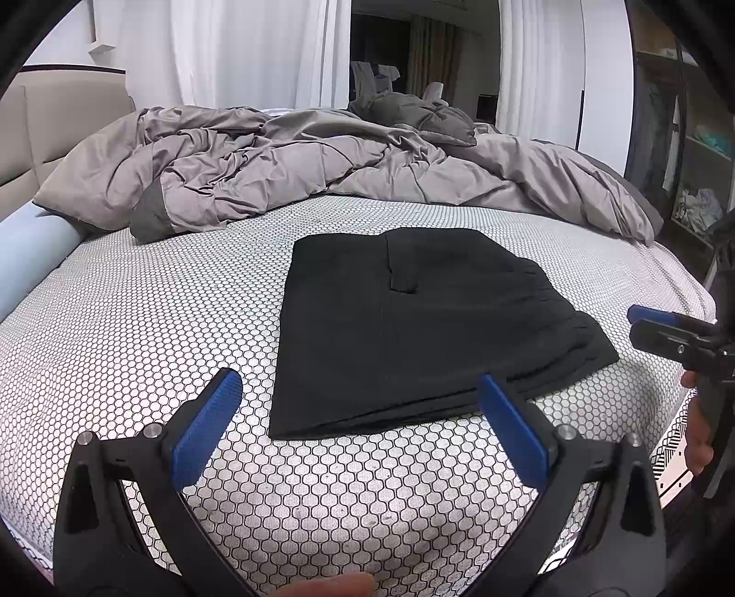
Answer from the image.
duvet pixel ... [322, 169]
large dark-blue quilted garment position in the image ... can't see any large dark-blue quilted garment
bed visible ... yes
